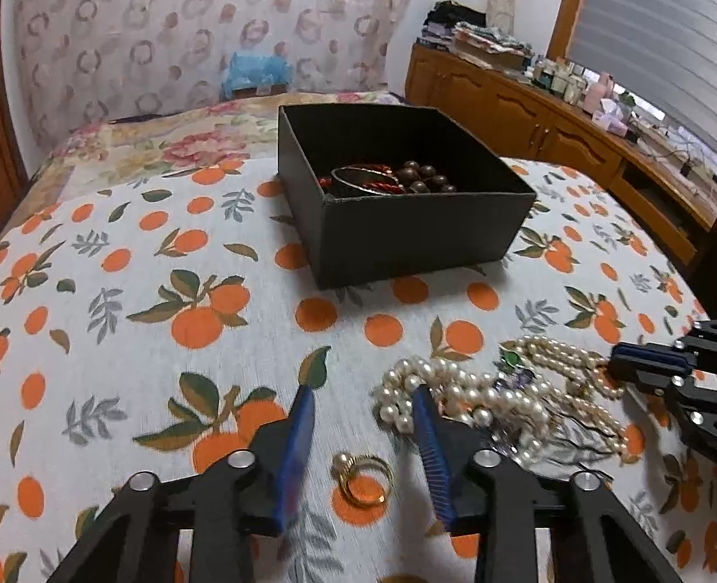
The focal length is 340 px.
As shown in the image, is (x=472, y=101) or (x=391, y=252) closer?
(x=391, y=252)

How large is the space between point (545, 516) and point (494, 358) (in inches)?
4.36

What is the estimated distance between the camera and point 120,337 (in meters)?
0.141

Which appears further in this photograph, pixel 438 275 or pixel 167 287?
pixel 438 275

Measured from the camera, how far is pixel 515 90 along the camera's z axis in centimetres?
126.1

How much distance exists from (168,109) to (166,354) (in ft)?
6.587

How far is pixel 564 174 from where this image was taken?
1.165 feet

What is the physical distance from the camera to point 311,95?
1.198 meters

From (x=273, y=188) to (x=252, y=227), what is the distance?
4.7 centimetres

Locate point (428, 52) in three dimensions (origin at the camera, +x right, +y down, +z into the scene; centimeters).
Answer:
(42.4, -148.7, 169.7)

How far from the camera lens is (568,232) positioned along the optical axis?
262 mm

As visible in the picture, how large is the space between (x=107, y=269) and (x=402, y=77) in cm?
232.2

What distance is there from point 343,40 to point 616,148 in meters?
1.568

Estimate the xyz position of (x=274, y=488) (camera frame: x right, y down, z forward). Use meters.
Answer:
(-0.020, 0.046, 0.068)

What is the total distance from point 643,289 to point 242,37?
2049 mm

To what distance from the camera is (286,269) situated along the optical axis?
0.185 m

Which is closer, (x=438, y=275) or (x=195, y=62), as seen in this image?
(x=438, y=275)

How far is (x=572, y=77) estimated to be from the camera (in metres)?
1.183

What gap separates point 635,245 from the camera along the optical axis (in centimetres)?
28.4

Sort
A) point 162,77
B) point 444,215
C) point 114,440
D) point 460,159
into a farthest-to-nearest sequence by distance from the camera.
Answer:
1. point 162,77
2. point 460,159
3. point 444,215
4. point 114,440

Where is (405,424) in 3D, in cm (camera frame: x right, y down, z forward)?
(1.9, 5.4, 13.0)

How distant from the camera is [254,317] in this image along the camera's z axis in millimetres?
161

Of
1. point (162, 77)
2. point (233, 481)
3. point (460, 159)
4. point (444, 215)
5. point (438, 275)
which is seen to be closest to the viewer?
point (233, 481)
